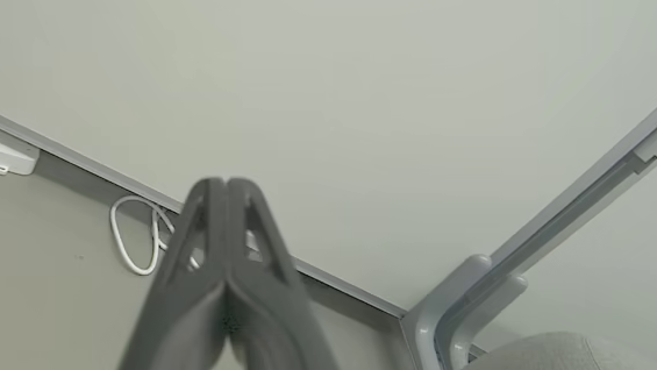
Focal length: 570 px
The distance from the camera to the surface at (215, 26) is 68.0 cm.
The distance from the camera to the surface at (466, 201) is 88.0 cm.
The distance from the camera to the surface at (51, 150) is 74.4 cm.
The distance from the camera to the surface at (347, 82) is 74.4 cm.
The distance from the camera to the surface at (493, 95) is 78.1 cm.
